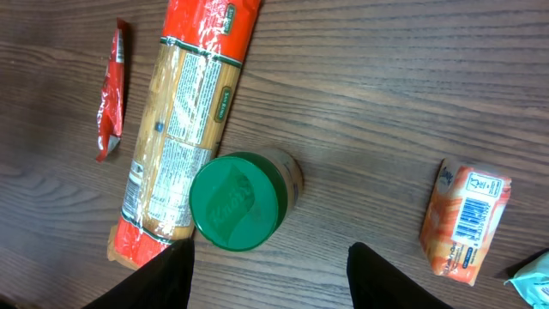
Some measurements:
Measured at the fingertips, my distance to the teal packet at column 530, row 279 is 21.7 centimetres.
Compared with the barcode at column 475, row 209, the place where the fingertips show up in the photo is lower.
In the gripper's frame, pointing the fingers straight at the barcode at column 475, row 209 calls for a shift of 12.5 centimetres to the right and 3.1 centimetres down.
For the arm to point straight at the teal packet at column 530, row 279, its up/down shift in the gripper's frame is 9.2 centimetres down.
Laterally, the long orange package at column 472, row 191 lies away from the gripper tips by 12.3 centimetres to the right.
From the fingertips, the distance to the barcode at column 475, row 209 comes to 14.6 centimetres.
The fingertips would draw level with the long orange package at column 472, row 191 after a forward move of 7.4 centimetres.
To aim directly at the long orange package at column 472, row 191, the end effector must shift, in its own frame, down.
